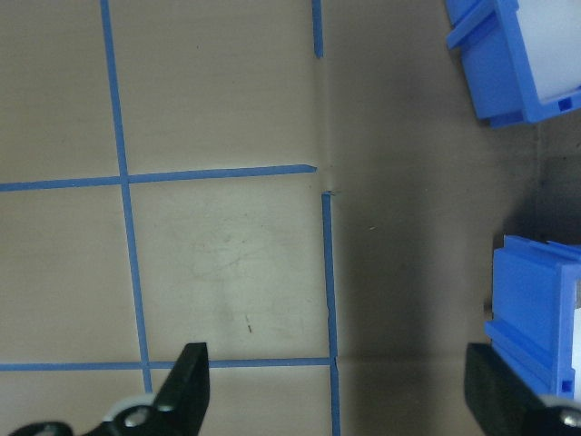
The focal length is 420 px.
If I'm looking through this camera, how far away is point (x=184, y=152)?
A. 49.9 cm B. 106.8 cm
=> A
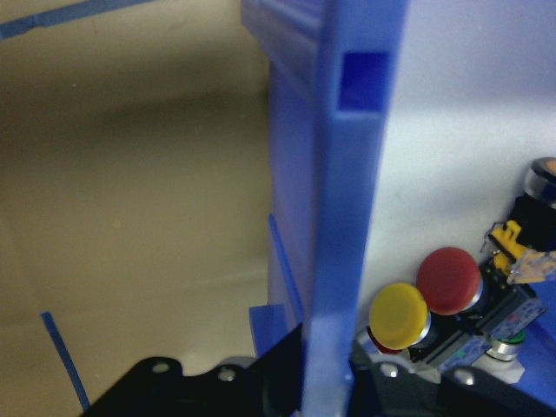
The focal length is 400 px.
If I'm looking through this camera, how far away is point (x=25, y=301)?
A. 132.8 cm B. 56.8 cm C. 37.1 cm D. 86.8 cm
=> C
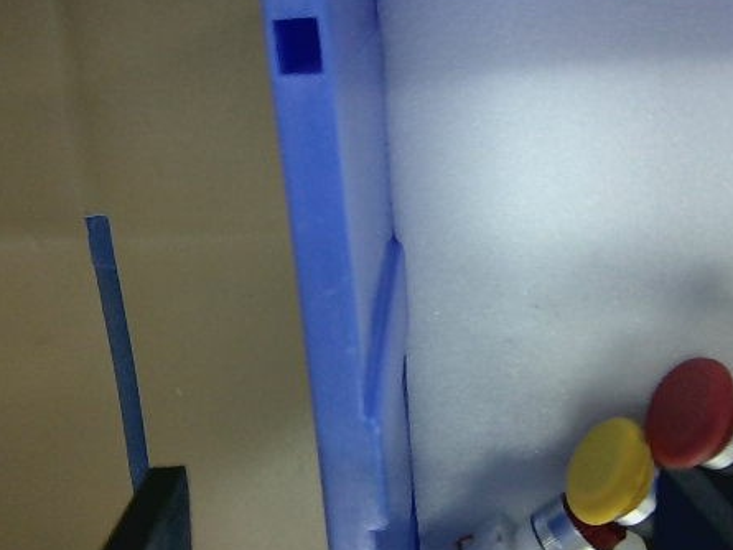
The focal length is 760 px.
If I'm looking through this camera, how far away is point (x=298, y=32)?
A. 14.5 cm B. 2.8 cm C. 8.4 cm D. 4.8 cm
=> A
